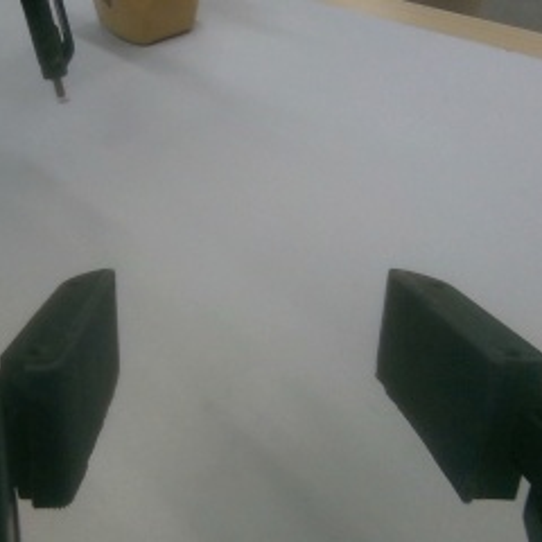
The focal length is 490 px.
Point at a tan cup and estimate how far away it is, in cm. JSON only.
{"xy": [132, 25], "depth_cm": 34.8}
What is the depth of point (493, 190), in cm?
23.0
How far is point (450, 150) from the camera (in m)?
0.253
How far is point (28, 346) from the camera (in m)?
0.072
